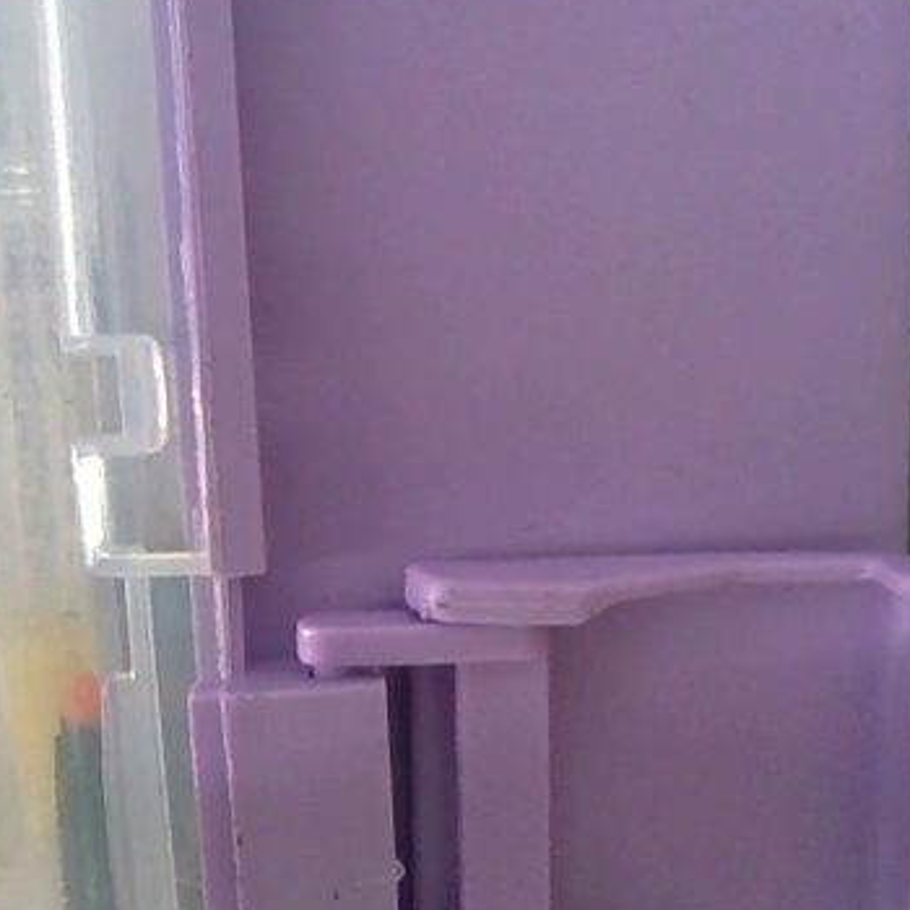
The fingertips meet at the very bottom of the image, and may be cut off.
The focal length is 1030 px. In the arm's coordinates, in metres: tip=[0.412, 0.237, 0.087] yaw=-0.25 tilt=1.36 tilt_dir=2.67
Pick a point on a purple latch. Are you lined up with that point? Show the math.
Purple latch: at (685, 820)
Spot straight below the gripper: (431, 901)
Gap right in the image ≈ 0.007 m
Gap up in the image ≈ 0.010 m
Image right, in the arm's axes = (cos(yaw), sin(yaw)) = (cos(-0.25), sin(-0.25)) = (0.969, -0.247)
Image up, in the arm's axes = (-sin(yaw), cos(yaw)) = (0.247, 0.969)
Move = gap right · image right + gap up · image up = 0.007 · (0.969, -0.247) + 0.010 · (0.247, 0.969) = (0.009, 0.008) m
Target = tip + move = (0.412, 0.237) + (0.009, 0.008) = (0.421, 0.245) m
Length of the move = √(0.009² + 0.008²) = 0.012 m
Lined up (within 0.02 m)? 0.012 < 0.02, so yes
